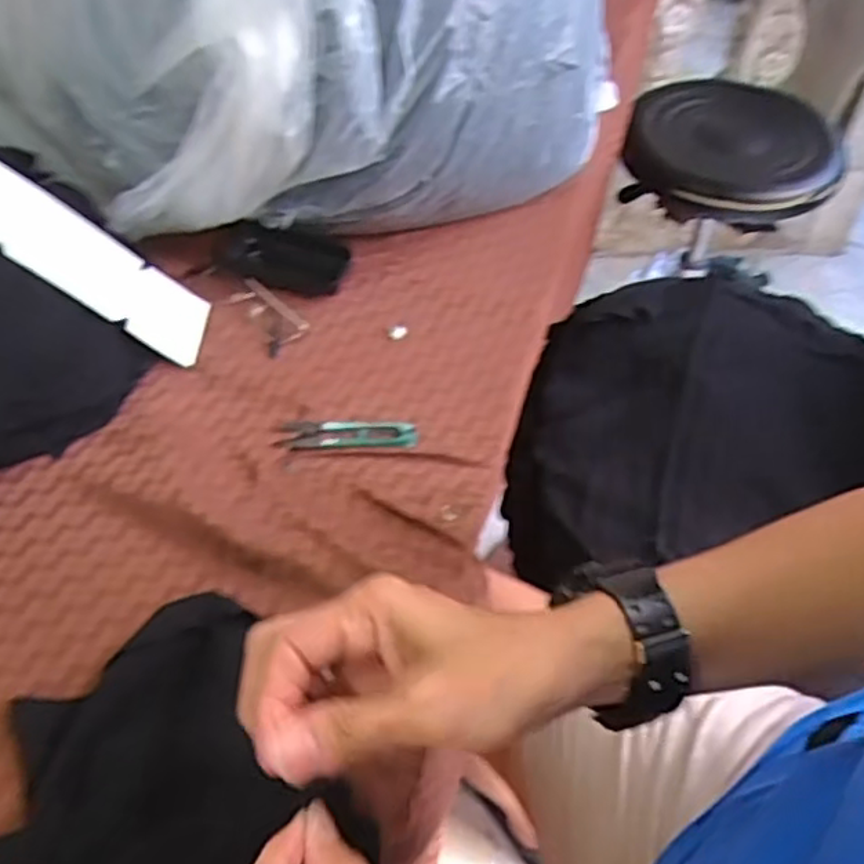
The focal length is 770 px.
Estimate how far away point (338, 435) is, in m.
0.560
